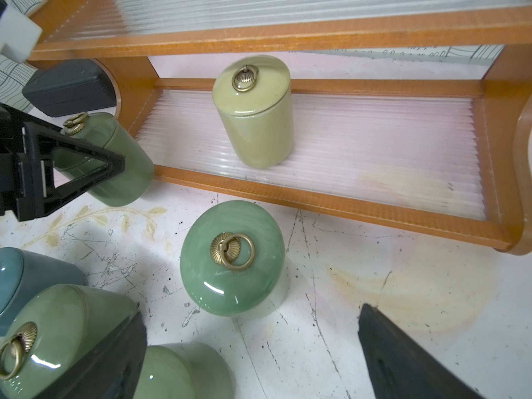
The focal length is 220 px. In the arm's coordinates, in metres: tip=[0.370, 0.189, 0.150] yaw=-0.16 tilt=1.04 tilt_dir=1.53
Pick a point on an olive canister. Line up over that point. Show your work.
Olive canister: pixel (252, 86)
Spot straight below the gripper: (280, 336)
Gap right in the picture ~ -0.002 m
Gap up in the picture ~ 0.177 m
Picture right, in the arm's axes = (cos(yaw), sin(yaw)) = (cos(-0.16), sin(-0.16)) = (0.987, -0.159)
Picture up, in the arm's axes = (-sin(yaw), cos(yaw)) = (0.159, 0.987)
Move = gap right * picture right + gap up * picture up = -0.002 * (0.987, -0.159) + 0.177 * (0.159, 0.987) = (0.026, 0.175) m
New position = tip + move = (0.370, 0.189) + (0.026, 0.175) = (0.396, 0.364) m
Length of the move = sqrt(0.026**2 + 0.175**2) = 0.177 m
Lined up before moving (within 0.02 m)? 0.177 >= 0.02, so no
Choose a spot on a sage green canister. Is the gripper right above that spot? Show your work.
Sage green canister: pixel (68, 318)
Spot straight below the gripper: (280, 336)
Gap right in the picture ~ -0.155 m
Gap up in the picture ~ 0.008 m
Picture right, in the arm's axes = (cos(yaw), sin(yaw)) = (cos(-0.16), sin(-0.16)) = (0.987, -0.159)
Picture up, in the arm's axes = (-sin(yaw), cos(yaw)) = (0.159, 0.987)
Move = gap right * picture right + gap up * picture up = -0.155 * (0.987, -0.159) + 0.008 * (0.159, 0.987) = (-0.152, 0.033) m
New position = tip + move = (0.370, 0.189) + (-0.152, 0.033) = (0.218, 0.222) m
Length of the move = sqrt((-0.152)**2 + 0.033**2) = 0.156 m
Lined up (within 0.02 m)? 0.156 >= 0.02, so no
